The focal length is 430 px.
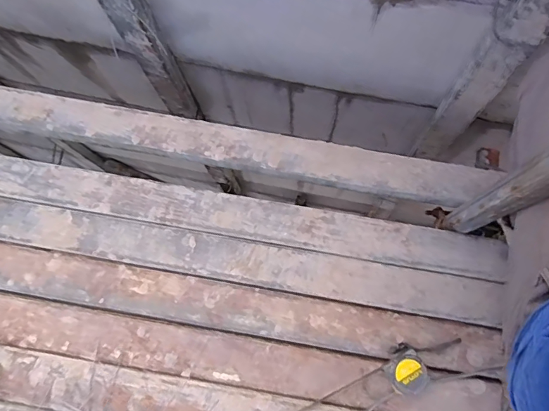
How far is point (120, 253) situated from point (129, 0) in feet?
1.637

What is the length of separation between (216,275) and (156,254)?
0.117 m

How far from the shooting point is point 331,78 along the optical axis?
102.3 cm

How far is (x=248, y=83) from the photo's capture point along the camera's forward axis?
3.860 ft

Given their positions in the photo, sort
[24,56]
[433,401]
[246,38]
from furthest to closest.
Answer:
[24,56] > [246,38] > [433,401]

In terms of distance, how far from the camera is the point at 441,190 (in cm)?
79.8

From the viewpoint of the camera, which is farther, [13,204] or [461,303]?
[13,204]

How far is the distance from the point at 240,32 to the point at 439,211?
584 mm

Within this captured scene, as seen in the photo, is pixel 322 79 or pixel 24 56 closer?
pixel 322 79

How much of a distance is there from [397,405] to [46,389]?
22.60 inches

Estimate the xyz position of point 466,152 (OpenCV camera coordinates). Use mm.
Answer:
(562, -154, 1203)

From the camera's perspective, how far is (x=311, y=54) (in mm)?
919

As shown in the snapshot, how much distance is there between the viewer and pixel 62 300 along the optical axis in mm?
799

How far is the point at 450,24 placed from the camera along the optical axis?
29.15 inches

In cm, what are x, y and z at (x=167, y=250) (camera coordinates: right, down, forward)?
(-19.2, 8.0, 81.2)

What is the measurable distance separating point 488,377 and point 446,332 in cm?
9.6

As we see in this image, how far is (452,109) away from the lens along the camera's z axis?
962mm

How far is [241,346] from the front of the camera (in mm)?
760

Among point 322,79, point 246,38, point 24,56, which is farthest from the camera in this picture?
point 24,56

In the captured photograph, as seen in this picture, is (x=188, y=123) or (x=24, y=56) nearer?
(x=188, y=123)

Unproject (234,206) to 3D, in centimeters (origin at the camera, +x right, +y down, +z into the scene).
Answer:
(-7.2, 0.1, 81.4)

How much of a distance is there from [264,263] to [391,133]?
2.105ft

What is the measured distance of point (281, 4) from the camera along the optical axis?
800 millimetres
